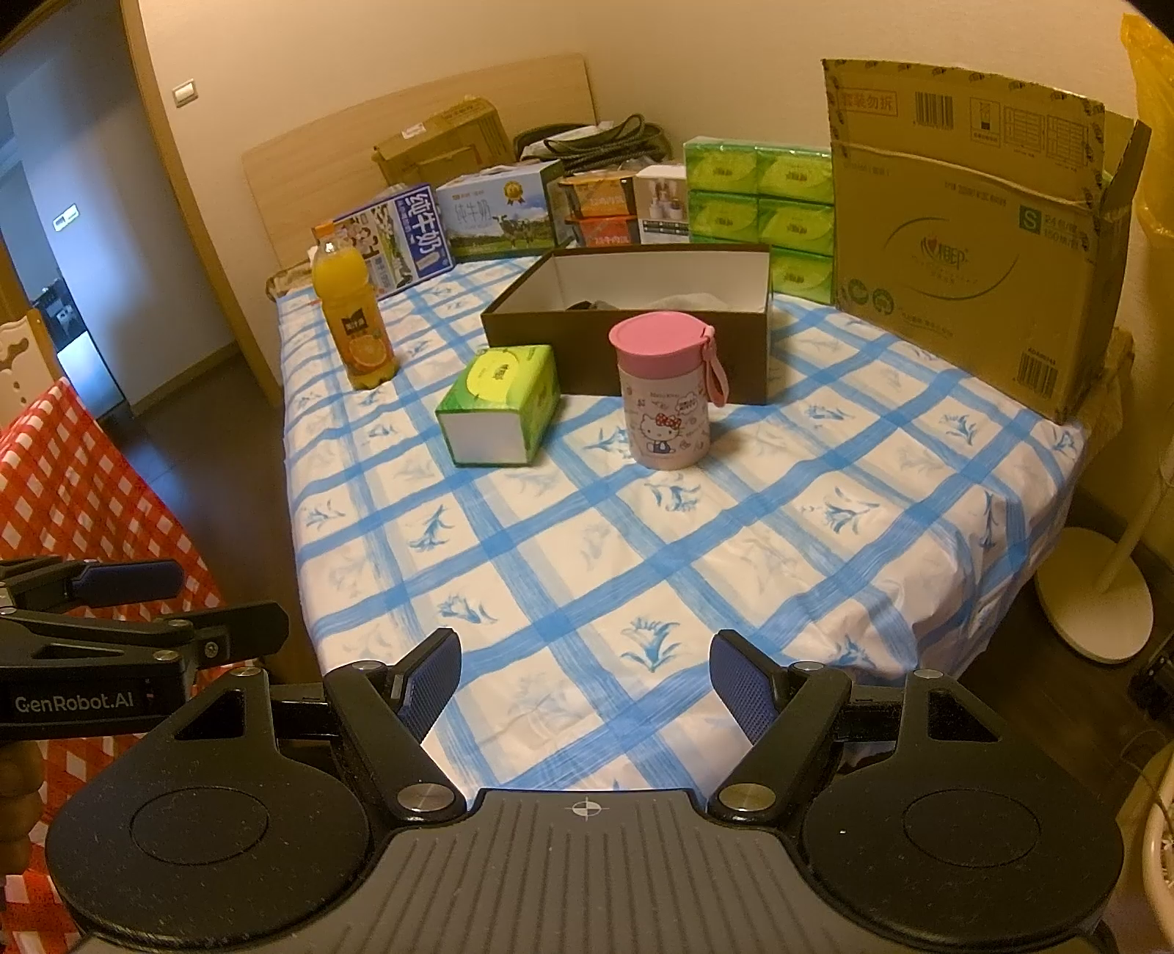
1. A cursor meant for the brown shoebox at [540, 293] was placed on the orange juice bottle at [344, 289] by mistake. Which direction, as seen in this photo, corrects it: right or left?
right
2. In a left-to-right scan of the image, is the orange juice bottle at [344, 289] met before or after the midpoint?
before
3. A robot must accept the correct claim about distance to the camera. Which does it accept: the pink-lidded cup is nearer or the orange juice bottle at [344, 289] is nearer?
the pink-lidded cup is nearer
